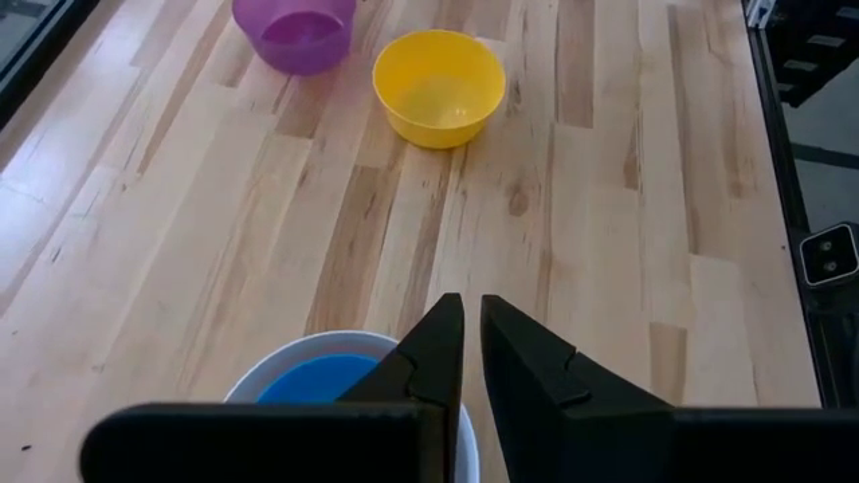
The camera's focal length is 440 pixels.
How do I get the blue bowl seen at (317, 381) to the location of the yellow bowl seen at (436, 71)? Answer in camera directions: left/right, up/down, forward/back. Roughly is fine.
right: 3 in / up: 10 in / forward: 6 in
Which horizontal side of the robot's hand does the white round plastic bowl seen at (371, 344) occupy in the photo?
left
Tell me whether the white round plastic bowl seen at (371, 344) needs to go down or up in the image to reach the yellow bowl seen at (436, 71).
up
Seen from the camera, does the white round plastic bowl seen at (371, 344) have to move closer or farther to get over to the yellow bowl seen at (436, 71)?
farther
